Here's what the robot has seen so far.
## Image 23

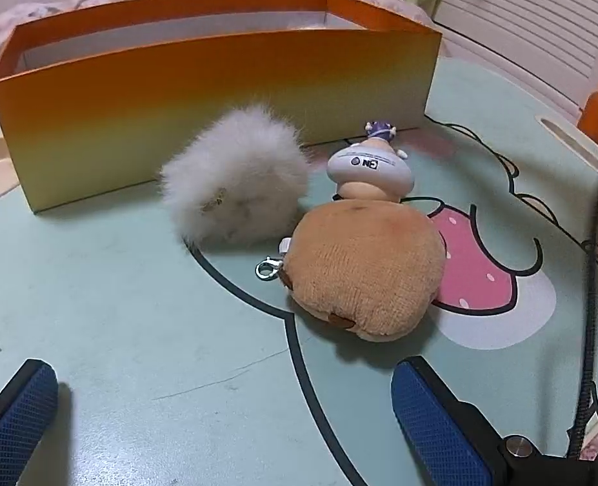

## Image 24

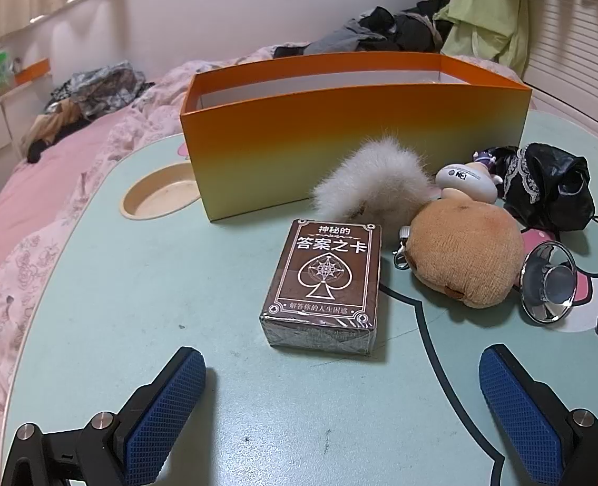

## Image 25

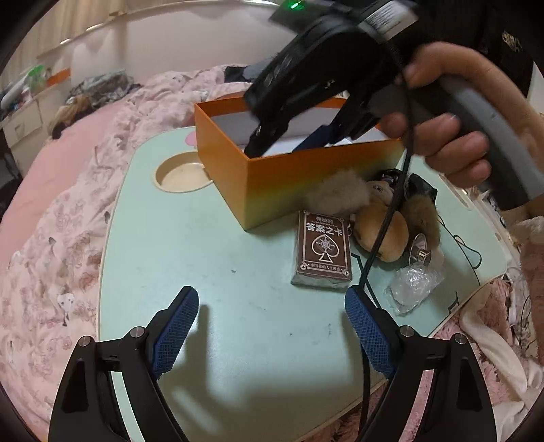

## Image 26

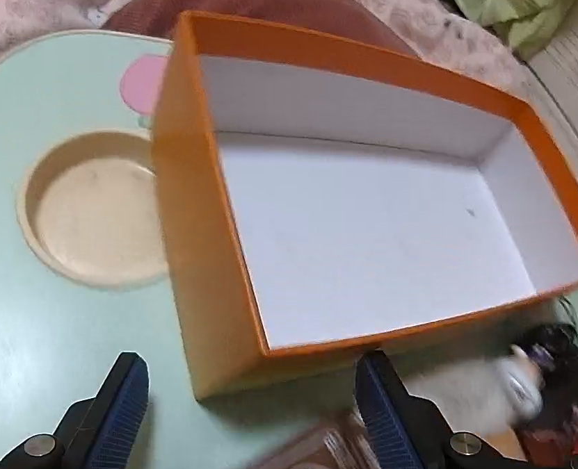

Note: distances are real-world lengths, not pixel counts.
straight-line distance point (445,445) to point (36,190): 0.192 meters
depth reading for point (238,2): 0.313 meters
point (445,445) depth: 0.076 meters
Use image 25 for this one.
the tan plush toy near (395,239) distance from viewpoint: 0.145 meters
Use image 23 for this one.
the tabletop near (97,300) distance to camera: 0.122 meters
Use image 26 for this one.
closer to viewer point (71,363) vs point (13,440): Point (13,440)
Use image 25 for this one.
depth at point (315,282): 0.137 meters
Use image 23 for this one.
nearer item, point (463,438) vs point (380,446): Point (463,438)
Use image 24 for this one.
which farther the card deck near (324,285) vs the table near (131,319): The table
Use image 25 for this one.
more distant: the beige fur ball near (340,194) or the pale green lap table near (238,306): The beige fur ball
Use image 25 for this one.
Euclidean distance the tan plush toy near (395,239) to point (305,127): 0.212 meters
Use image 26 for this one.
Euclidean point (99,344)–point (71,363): 0.015 meters
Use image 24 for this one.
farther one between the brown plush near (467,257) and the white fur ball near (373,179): The white fur ball
